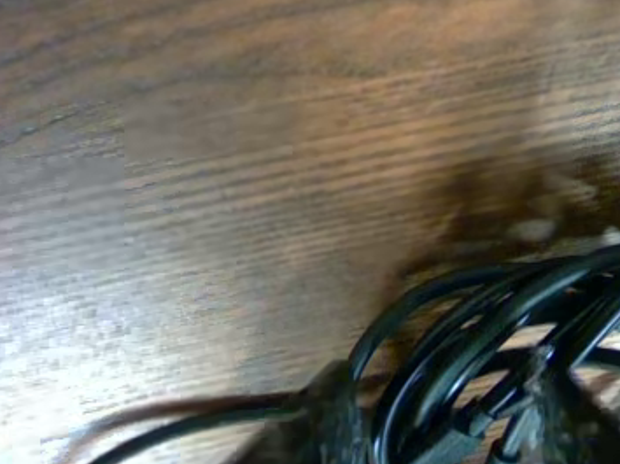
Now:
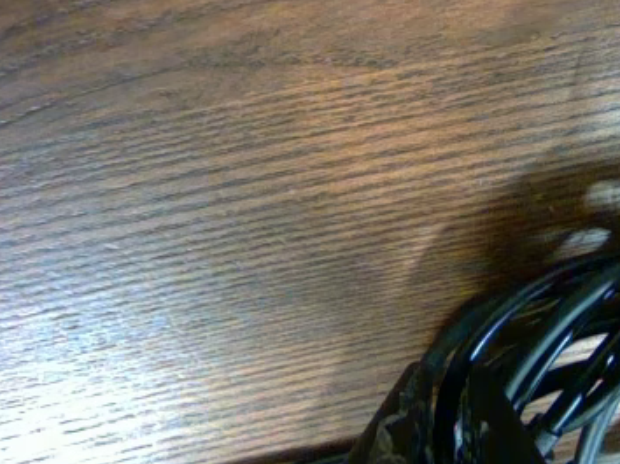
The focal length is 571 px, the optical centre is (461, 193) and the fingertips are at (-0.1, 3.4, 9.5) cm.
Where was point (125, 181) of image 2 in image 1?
[140, 181]
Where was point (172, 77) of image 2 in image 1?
[183, 88]
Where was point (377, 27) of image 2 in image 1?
[368, 41]
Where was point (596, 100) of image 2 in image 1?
[568, 106]
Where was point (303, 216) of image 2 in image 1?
[302, 212]
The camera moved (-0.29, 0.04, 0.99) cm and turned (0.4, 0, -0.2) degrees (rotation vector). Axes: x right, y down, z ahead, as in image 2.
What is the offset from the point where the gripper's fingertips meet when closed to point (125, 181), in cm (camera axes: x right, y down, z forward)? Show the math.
Match in image 1: (140, 181)
Lens distortion: small
With the camera's turn undone = (140, 181) rotated by (-0.4, 0, 0.2) degrees = (140, 184)
Parallax in x = 140 - 125 = 15 px
Pixels from centre = 140 - 461 = -321 px
Depth = (focal length * move right - pixels from centre * move ahead) / parallax = (571 * (-0.29) - (-321) * 0.99) / 15 = (-165.59 - (-317.79)) / 15 = 152.2 / 15 = 10.1 cm
Right of the camera = (x - centre x) * depth / focal length = (125 - 461) * 10.1 / 571 = -5.9 cm
Down from the camera = (y - centre y) * depth / focal length = (181 - 193) * 10.1 / 571 = -0.2 cm
Offset = (right, down, depth) - fingertips = (-5.9, -0.2, 10.1) - (-0.1, 3.4, 9.5) = (-5.8, -3.6, 0.6) cm
Would closing now pinch that exact spot? no
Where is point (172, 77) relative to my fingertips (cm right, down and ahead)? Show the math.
Match in image 1: (183, 88)
Lens distortion: small
With the camera's turn undone = (183, 88) rotated by (-0.4, 0, 0.2) degrees = (184, 91)
Parallax in y = 91 - 77 = 14 px
Pixels from centre = 91 - 193 = -102 px
Depth = (focal length * move down - pixels from centre * move ahead) / parallax = (571 * 0.04 - (-102) * 0.99) / 14 = (22.84 - (-100.98)) / 14 = 123.82 / 14 = 8.8 cm
Right of the camera = (x - centre x) * depth / focal length = (172 - 461) * 8.8 / 571 = -4.5 cm
Down from the camera = (y - centre y) * depth / focal length = (77 - 193) * 8.8 / 571 = -1.8 cm
Offset = (right, down, depth) - fingertips = (-4.5, -1.8, 8.8) - (-0.1, 3.4, 9.5) = (-4.4, -5.2, -0.7) cm
Would closing now pinch that exact spot? no
